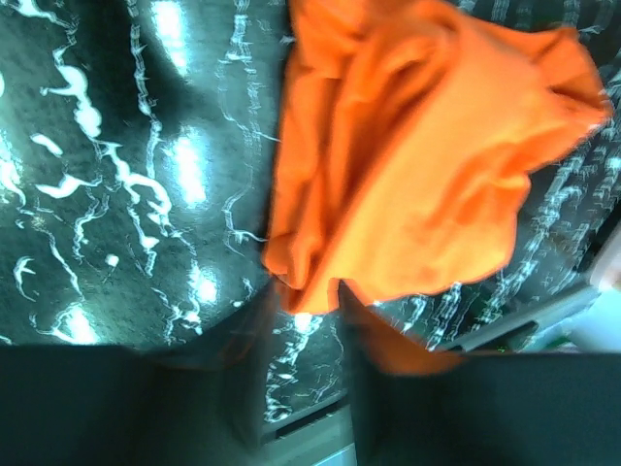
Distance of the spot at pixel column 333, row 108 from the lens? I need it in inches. Roughly 7 inches
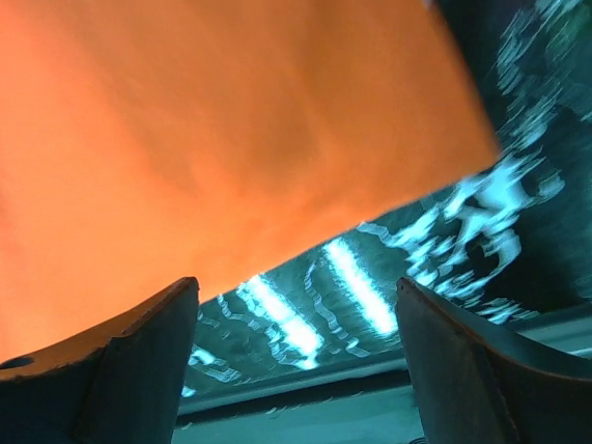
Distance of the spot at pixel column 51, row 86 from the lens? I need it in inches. Roughly 6 inches
